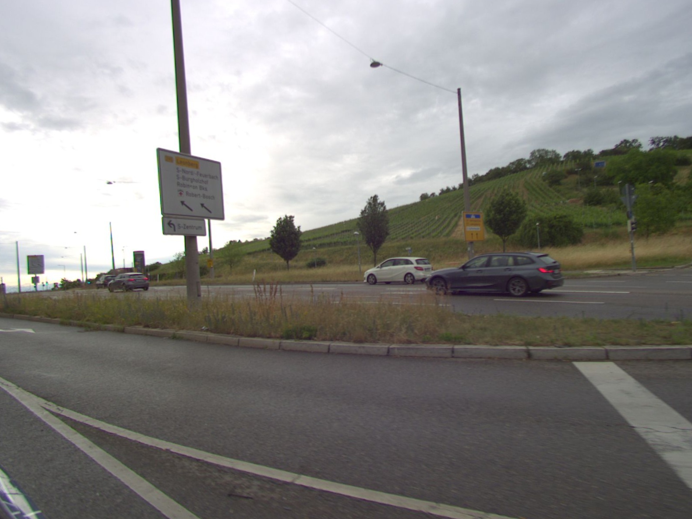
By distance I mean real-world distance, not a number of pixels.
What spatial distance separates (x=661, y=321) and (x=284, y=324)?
6.73m

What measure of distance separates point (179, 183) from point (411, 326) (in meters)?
8.04

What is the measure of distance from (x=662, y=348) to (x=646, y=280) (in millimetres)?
16577

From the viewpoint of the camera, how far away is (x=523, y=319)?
8.84 m

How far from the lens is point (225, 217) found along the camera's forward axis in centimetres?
1362

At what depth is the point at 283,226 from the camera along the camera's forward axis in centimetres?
5036

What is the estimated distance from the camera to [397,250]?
69.5 meters

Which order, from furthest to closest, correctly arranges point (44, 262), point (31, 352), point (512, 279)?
point (44, 262), point (512, 279), point (31, 352)

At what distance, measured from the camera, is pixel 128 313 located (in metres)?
13.2

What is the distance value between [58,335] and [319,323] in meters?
7.77

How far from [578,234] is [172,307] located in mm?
54427

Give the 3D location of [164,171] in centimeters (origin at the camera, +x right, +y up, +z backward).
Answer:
(-497, 234, -1188)

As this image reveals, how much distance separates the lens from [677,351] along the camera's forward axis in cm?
579

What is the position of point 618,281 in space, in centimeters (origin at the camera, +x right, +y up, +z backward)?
(1237, -97, -1993)

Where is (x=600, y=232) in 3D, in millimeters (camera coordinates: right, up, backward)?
(32723, 3357, -56440)

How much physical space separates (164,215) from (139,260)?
177 ft

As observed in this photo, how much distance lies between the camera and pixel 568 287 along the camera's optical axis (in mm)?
13063

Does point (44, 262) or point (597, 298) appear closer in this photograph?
point (597, 298)

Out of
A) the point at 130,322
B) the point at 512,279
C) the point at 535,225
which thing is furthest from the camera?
the point at 535,225

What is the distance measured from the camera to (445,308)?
8646 mm

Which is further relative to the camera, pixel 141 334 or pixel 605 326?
pixel 141 334

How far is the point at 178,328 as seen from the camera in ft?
34.7

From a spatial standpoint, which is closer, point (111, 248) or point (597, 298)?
point (597, 298)
